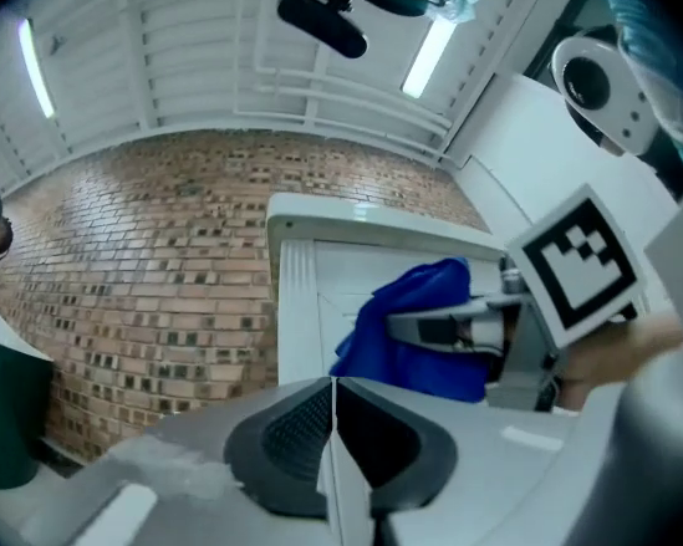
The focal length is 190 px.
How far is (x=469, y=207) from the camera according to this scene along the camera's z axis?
168.0 cm

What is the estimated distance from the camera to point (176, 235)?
0.700m

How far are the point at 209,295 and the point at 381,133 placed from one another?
2.131 meters

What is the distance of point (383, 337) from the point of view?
0.173 metres

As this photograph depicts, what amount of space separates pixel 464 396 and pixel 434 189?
74.10 inches

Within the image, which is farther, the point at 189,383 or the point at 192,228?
the point at 192,228

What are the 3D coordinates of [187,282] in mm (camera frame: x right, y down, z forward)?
(-617, 33, 618)

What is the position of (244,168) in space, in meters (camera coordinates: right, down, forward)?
(-0.620, -0.689, 1.053)

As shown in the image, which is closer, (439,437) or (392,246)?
(439,437)

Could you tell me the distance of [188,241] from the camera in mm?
705

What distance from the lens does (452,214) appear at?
145.1 centimetres

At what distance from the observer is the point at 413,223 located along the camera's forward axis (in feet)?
1.022

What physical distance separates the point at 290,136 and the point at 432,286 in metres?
1.855

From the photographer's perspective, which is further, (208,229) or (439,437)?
(208,229)

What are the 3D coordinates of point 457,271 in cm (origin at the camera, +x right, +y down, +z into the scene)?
(9.6, -0.2, 14.4)

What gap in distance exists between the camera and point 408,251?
1.106ft

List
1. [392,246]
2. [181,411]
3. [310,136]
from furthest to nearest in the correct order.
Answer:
[310,136] > [181,411] > [392,246]

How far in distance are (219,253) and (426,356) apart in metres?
0.848

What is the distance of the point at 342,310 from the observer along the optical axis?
0.797ft

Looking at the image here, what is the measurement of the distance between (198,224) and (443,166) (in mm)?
2668

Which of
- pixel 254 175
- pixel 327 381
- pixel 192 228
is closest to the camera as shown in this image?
pixel 327 381

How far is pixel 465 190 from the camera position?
1.831 metres

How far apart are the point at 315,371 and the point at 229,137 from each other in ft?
6.101
